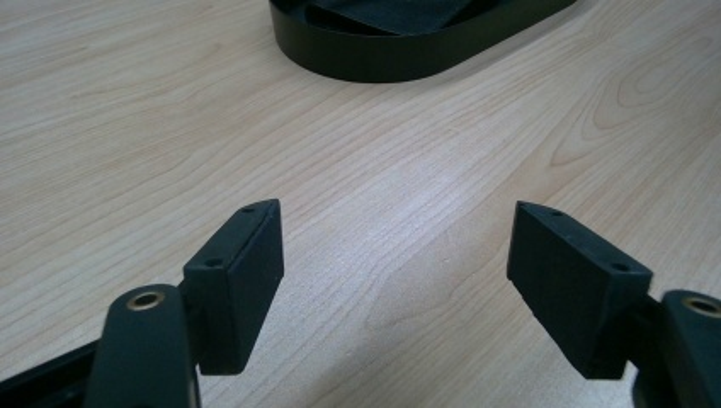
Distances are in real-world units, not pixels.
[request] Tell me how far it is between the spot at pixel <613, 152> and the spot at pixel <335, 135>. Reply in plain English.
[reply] It's about 5.9 inches.
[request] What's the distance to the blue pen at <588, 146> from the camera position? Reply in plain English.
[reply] This photo doesn't show any blue pen.
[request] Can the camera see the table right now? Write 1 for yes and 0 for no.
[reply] 1
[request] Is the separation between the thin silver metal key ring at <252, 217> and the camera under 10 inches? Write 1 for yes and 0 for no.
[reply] I can't spot any thin silver metal key ring.
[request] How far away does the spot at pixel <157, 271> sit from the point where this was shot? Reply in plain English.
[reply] It's 6.0 inches away.
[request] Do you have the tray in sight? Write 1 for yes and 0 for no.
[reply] 1
